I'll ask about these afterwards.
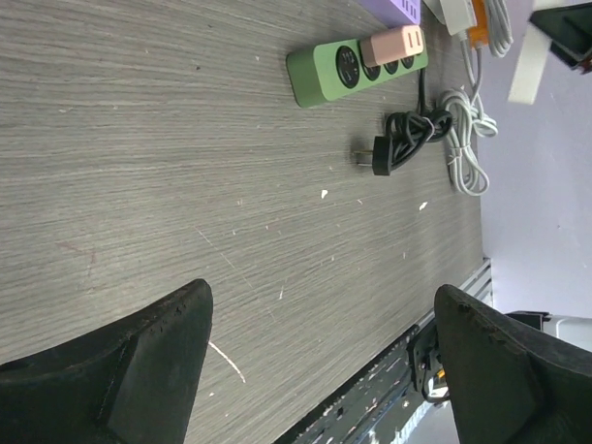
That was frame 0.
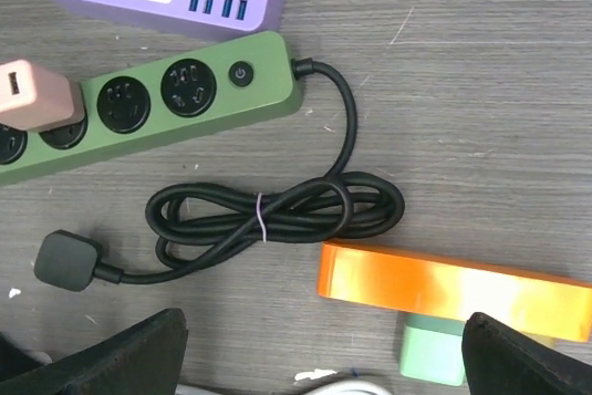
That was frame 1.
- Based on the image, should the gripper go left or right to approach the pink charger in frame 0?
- right
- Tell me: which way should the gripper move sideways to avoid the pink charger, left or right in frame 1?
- right
